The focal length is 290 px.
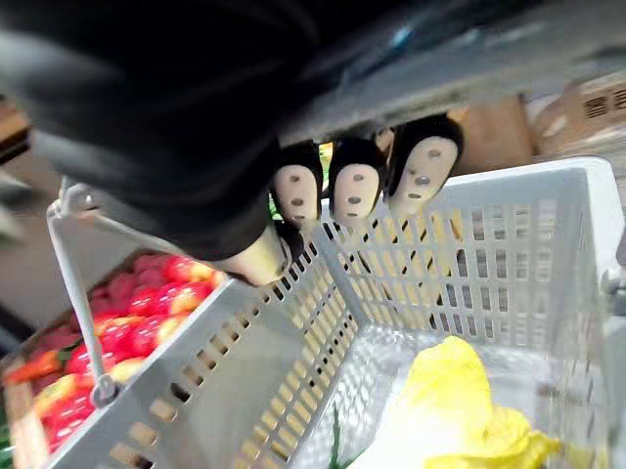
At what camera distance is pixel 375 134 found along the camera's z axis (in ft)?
0.28

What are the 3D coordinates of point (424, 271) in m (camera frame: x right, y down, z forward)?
(0.114, 0.024, 0.281)

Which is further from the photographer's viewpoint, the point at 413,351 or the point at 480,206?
the point at 413,351

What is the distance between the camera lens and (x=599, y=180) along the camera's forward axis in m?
0.16

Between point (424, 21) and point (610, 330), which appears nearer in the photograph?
point (424, 21)

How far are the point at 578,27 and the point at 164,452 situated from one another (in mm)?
275

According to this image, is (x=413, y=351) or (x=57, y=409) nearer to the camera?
(x=413, y=351)

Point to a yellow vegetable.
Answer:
(455, 401)

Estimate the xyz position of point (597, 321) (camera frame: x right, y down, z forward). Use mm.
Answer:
(113, 30, 113)

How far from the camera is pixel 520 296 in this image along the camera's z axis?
0.804 ft

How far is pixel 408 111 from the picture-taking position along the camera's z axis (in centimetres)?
6.0

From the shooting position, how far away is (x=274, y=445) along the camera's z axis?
272 millimetres

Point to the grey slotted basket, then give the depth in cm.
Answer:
(245, 371), 25.3 cm

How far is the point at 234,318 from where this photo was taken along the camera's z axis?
0.24 m

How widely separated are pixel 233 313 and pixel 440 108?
21.7cm

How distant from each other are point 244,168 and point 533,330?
30.1cm

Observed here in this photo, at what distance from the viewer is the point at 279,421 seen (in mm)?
280

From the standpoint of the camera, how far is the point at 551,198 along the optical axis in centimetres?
19.1

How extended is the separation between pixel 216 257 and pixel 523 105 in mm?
1321
